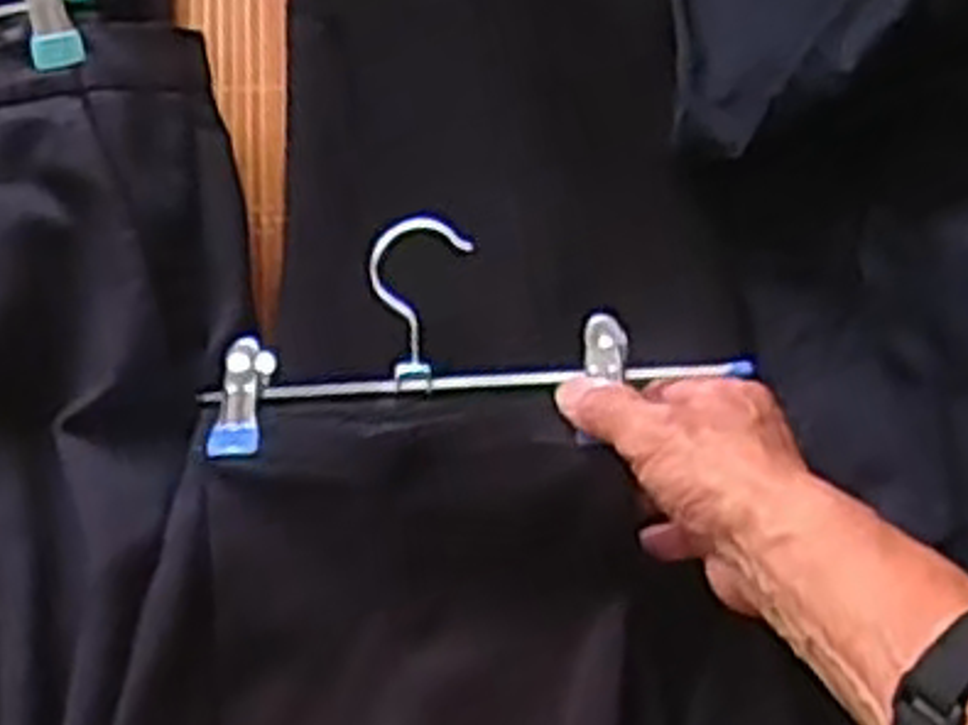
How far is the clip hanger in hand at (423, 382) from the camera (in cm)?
63.0
